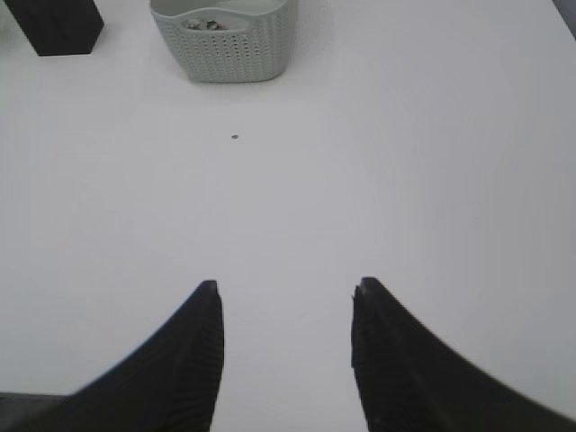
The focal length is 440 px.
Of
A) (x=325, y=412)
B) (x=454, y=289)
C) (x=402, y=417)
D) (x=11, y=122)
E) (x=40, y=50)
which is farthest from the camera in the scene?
(x=40, y=50)

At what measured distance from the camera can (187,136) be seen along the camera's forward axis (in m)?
0.467

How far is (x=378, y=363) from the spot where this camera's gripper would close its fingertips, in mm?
35

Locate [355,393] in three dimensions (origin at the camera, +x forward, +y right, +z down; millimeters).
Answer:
(305, 45, 134)

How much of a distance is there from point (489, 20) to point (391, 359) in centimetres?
56.4

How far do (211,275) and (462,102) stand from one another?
309mm

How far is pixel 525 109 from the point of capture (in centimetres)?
44.8

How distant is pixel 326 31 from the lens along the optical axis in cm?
55.7

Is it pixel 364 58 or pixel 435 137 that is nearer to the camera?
pixel 435 137

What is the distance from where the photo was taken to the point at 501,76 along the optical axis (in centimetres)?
48.0

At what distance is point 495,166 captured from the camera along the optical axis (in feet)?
1.339

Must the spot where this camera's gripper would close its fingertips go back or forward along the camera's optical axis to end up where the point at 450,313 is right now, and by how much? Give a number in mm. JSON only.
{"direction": "forward", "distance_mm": 210}

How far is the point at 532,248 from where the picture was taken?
35.7 cm

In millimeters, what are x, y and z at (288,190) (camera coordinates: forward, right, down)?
(413, -2, -8)

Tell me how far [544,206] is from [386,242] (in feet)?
0.455

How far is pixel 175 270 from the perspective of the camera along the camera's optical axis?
37.3 cm

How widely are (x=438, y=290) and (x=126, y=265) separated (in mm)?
258

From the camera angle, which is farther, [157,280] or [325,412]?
[157,280]

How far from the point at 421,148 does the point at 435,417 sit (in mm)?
391

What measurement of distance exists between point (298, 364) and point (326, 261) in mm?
85

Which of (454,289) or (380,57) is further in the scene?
(380,57)

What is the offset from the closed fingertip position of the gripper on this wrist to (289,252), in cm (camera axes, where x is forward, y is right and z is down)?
(25.2, 0.0, 2.0)

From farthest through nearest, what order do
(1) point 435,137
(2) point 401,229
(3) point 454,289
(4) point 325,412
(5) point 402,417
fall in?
(1) point 435,137, (2) point 401,229, (3) point 454,289, (4) point 325,412, (5) point 402,417

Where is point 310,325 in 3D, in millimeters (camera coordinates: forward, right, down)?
(335, 15, 96)

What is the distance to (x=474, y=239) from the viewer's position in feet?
1.201

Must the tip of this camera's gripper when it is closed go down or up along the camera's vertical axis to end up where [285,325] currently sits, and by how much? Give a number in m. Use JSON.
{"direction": "down", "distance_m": 0.071}

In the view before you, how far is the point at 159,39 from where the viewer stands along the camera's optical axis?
57.9 cm
